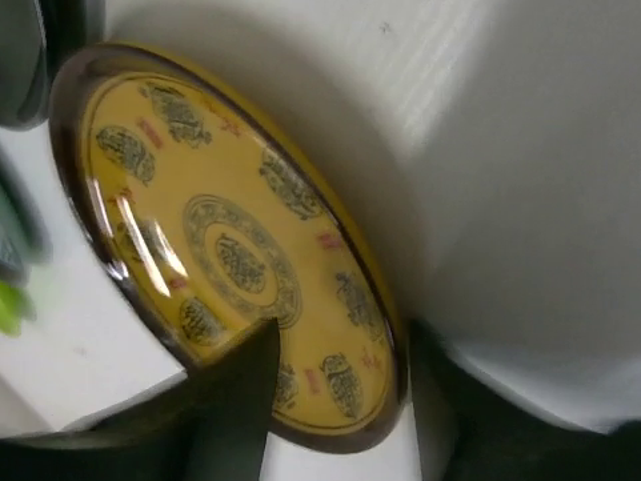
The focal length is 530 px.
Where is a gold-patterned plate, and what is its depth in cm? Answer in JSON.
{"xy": [216, 229], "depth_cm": 17.0}
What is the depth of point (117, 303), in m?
0.288
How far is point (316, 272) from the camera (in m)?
0.150
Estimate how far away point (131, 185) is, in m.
0.185
